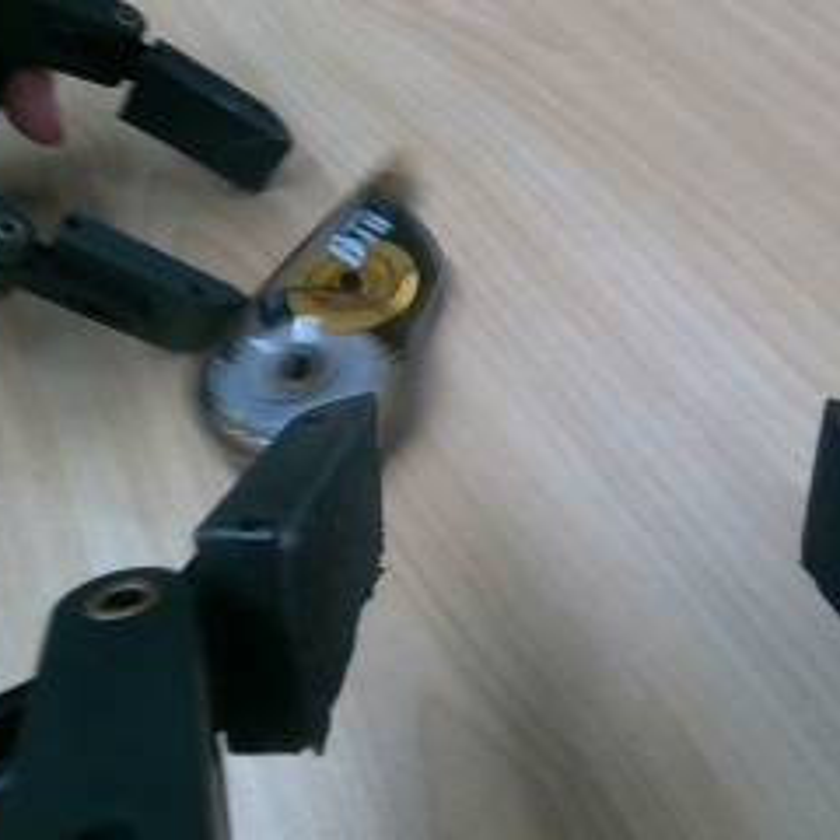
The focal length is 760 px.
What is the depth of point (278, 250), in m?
0.205
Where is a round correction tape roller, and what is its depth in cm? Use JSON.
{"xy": [327, 334], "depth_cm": 16.8}
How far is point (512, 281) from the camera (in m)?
0.196
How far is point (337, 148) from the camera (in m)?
0.229
